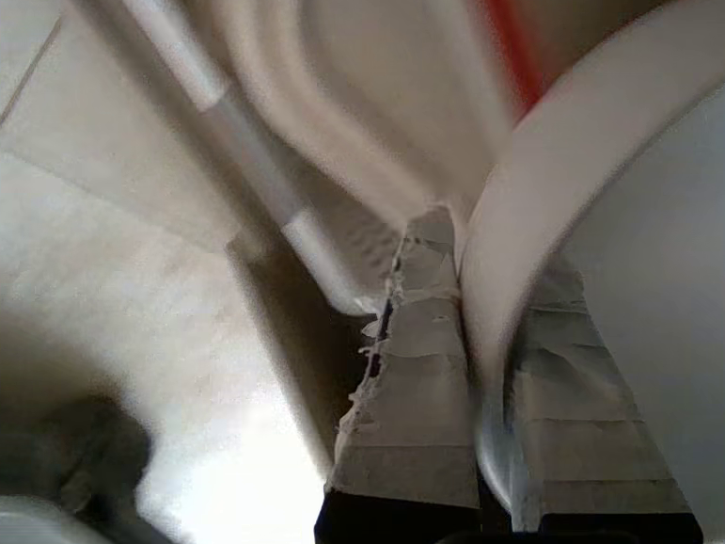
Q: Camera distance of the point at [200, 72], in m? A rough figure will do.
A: The depth is 0.29 metres.
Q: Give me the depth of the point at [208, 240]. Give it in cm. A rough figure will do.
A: 61 centimetres from the camera.
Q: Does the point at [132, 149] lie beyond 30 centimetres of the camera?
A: Yes.
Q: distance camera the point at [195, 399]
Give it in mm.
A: Around 684 millimetres.
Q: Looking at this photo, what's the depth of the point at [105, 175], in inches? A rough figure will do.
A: Roughly 22 inches from the viewpoint.
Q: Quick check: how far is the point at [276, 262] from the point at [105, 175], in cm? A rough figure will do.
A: About 17 centimetres.
